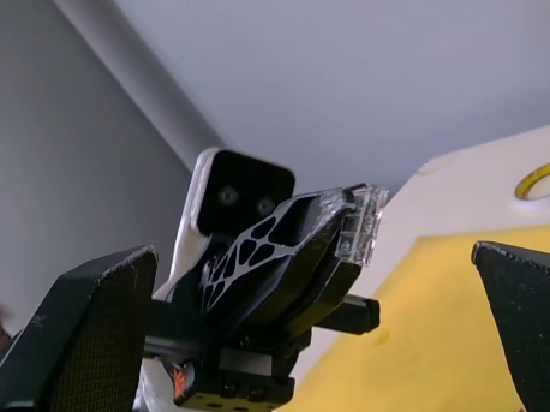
Query: is the spot at (276, 261) closer than 0.06m to the camera
[A] No [B] Yes
Result: [A]
Query: Now find how far the spot at (539, 159) is from the spot at (108, 290).
[A] 0.68m [B] 0.28m [C] 0.18m [D] 0.43m
Result: [A]
Query: distance the spot at (223, 369) and the spot at (276, 261)
[A] 0.02m [B] 0.05m [C] 0.03m
Result: [B]
Query: How far is the spot at (539, 159) from me, looking through this camera?
[A] 0.63m [B] 0.99m
Result: [A]
Query: Does the spot at (192, 292) appear deeper in the image than the spot at (344, 257)?
[A] Yes [B] No
Result: [A]
Query: Of the spot at (108, 290) and the spot at (223, 369), which lies nearer to the camera?
[A] the spot at (108, 290) [B] the spot at (223, 369)
Result: [A]
